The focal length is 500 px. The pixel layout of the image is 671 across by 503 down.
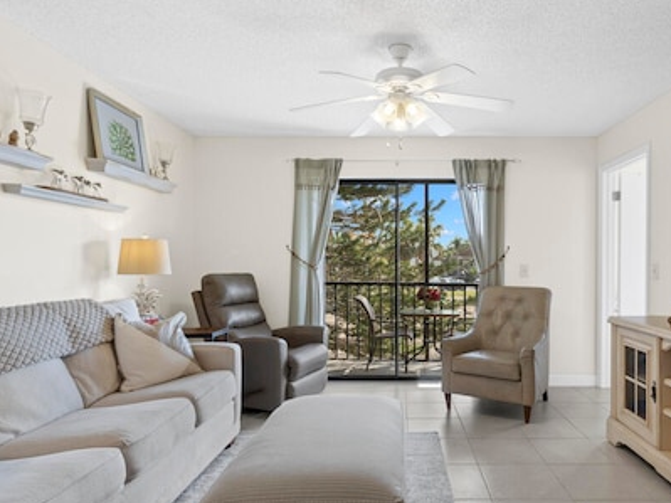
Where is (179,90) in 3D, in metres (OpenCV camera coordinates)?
(-1.12, -1.18, 3.92)

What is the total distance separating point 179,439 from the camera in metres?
2.52

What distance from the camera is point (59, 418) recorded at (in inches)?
96.8

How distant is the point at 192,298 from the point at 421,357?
2622 mm

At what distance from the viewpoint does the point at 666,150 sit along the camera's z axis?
341cm

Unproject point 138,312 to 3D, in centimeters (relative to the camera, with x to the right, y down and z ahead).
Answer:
(-139, 44, 384)

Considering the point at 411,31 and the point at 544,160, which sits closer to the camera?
the point at 411,31

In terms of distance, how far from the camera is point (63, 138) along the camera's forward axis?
132 inches

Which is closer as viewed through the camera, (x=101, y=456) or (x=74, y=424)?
(x=101, y=456)

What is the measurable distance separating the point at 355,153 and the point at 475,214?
134 centimetres

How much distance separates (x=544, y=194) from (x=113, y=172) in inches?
147

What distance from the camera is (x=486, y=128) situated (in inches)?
181

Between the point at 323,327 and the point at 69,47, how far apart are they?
2726 millimetres

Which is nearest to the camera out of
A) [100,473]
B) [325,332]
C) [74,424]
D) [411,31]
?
[100,473]

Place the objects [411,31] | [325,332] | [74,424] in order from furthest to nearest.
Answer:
[325,332] > [411,31] > [74,424]

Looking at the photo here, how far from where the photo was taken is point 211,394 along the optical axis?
291cm

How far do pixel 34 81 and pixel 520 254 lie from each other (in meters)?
4.02

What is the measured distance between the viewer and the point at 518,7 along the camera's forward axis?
2407mm

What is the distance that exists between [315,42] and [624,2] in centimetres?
162

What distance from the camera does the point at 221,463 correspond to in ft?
10.2

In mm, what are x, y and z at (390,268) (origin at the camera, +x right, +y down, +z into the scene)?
(618, 186, 5392)

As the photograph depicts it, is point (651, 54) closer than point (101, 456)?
No

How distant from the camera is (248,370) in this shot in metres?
3.85
